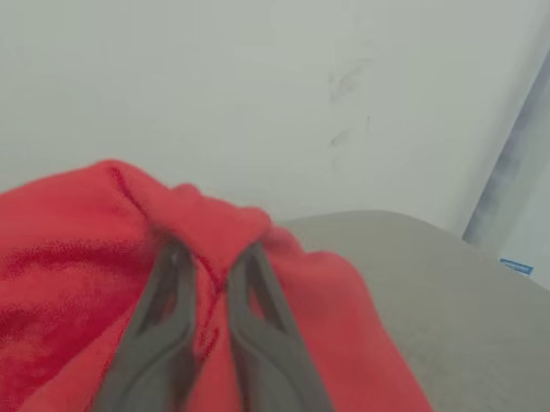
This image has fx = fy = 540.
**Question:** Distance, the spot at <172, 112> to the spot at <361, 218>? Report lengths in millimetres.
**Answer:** Approximately 264 millimetres.

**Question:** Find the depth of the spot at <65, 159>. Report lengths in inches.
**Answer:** The camera is 22.9 inches from the spot at <65, 159>.

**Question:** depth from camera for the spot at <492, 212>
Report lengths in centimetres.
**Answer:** 117.8 centimetres, roughly.

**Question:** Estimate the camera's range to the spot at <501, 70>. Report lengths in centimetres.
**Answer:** Roughly 104.5 centimetres from the viewpoint.

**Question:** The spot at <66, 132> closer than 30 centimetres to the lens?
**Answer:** no

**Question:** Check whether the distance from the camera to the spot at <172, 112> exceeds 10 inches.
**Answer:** yes

